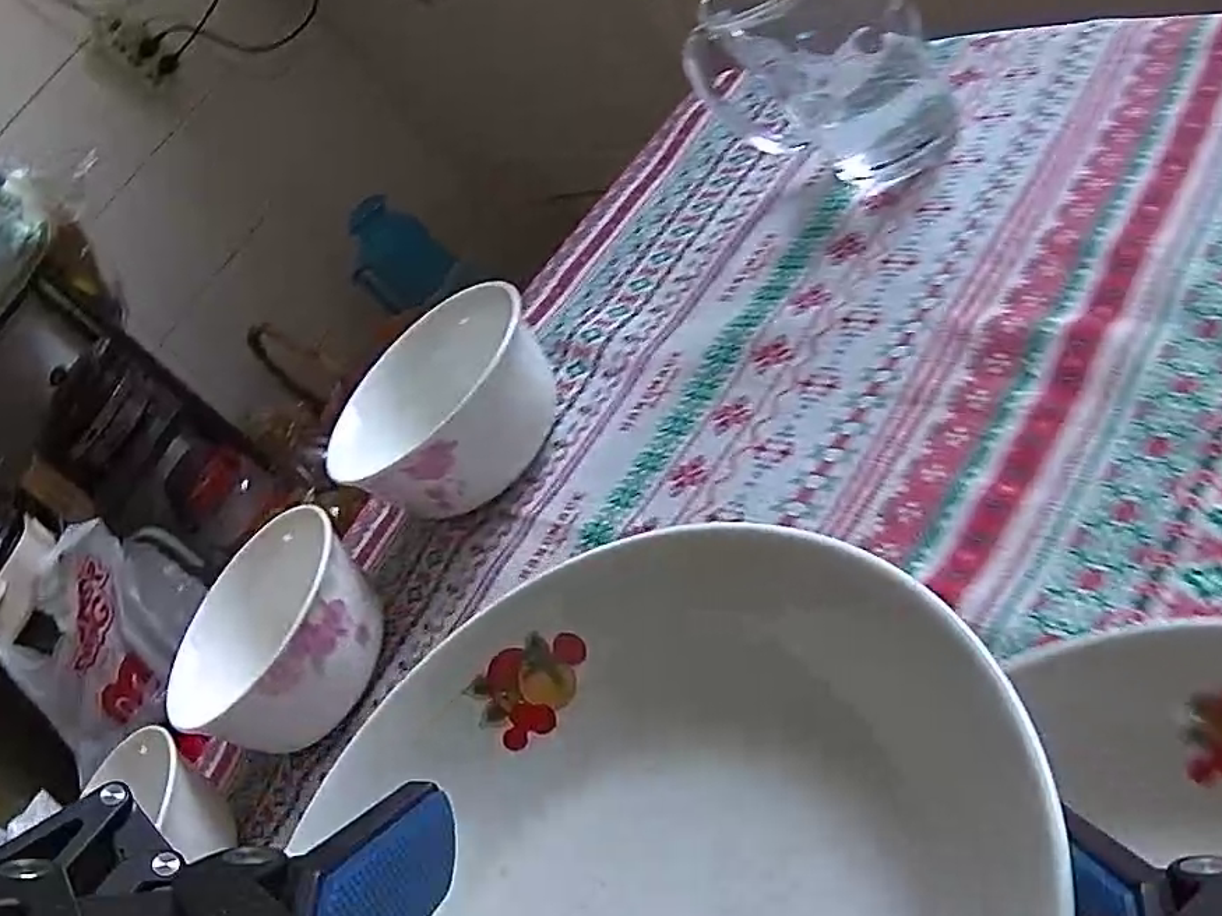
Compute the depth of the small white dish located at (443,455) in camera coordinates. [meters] That's 0.395 meters.
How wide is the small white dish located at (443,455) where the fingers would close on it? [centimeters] Maybe 9.2 centimeters.
